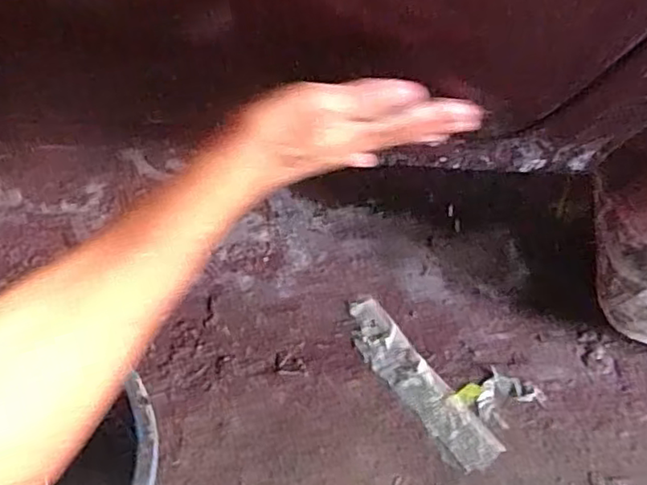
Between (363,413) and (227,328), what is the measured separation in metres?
0.203

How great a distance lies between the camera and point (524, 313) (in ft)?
2.570

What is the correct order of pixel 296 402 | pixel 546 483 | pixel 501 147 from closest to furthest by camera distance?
pixel 501 147, pixel 546 483, pixel 296 402

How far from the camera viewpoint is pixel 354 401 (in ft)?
2.363

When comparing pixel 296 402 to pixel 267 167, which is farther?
pixel 296 402

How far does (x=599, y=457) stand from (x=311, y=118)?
0.511m

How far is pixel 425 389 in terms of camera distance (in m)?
0.726

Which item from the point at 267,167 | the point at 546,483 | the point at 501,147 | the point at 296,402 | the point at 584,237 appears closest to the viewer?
the point at 267,167

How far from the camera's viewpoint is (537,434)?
0.685 metres

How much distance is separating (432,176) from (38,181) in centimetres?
58.3

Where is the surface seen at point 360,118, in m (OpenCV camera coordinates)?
(0.025, -0.084, 0.420)

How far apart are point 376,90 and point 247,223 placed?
0.502 metres

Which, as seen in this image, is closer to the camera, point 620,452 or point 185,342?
point 620,452

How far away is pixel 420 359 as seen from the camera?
2.470ft

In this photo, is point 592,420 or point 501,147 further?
point 592,420

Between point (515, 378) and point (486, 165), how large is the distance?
30.7cm

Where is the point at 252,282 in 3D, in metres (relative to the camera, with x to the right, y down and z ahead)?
(-0.094, 0.053, 0.834)

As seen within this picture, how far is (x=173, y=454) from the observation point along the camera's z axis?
686mm

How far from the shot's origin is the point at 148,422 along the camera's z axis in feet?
1.518

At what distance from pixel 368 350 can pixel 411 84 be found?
0.424m

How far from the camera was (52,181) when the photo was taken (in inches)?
37.02

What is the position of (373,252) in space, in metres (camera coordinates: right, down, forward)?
(0.069, 0.014, 0.855)

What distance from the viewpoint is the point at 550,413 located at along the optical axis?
2.292ft
